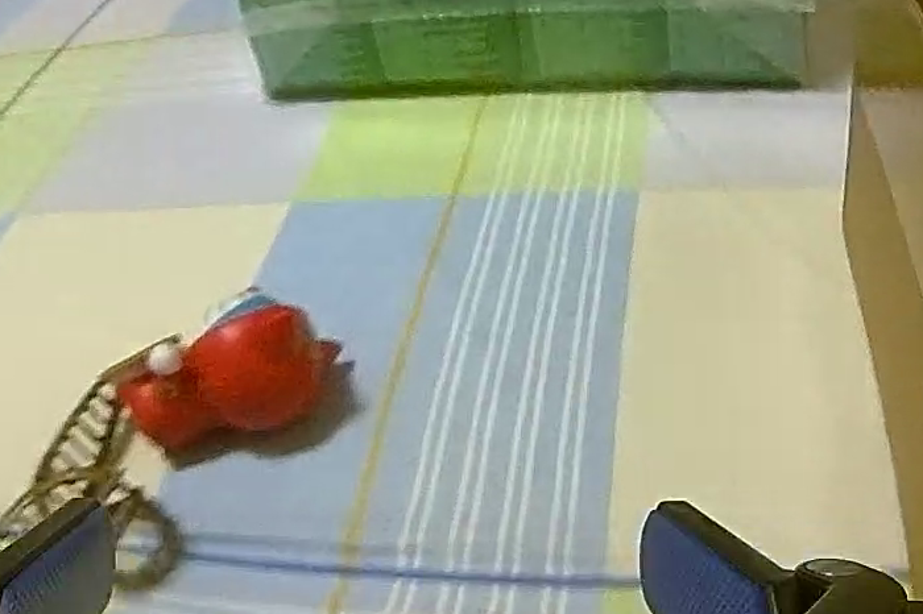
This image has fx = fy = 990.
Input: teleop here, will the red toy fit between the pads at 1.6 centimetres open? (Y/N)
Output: N
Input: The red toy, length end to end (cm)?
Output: 6.6 centimetres
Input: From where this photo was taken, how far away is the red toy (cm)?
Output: 30.3 centimetres
